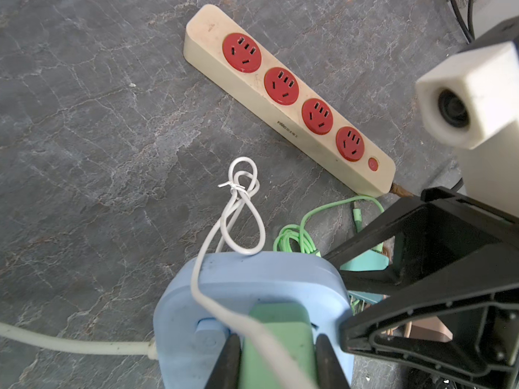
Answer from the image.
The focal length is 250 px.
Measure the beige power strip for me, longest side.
24.3 centimetres

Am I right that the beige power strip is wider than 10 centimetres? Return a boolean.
false

